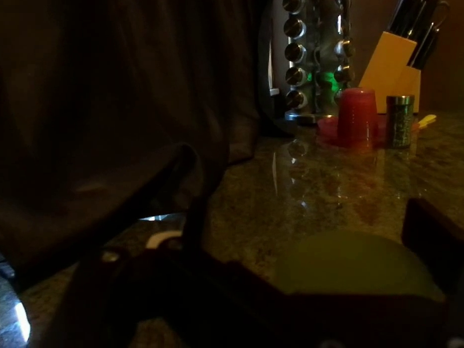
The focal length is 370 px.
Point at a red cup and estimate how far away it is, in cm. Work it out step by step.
Location: (357, 115)
Endpoints: (337, 117), (378, 119)
Apparent size = √((378 − 337)² + (119 − 117)²) = 41 px
Physical size ≈ 7.1 cm
Depth = focal length × physical size / apparent size = 370 × 7.1 / 41 = 64.1 cm
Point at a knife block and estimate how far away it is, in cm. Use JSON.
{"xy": [389, 63], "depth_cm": 96.1}
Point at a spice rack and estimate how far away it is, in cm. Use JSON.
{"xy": [314, 54], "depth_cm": 89.5}
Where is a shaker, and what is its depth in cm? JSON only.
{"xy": [399, 121], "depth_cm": 62.4}
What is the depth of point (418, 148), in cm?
63.5
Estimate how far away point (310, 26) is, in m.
0.88
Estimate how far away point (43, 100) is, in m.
0.39
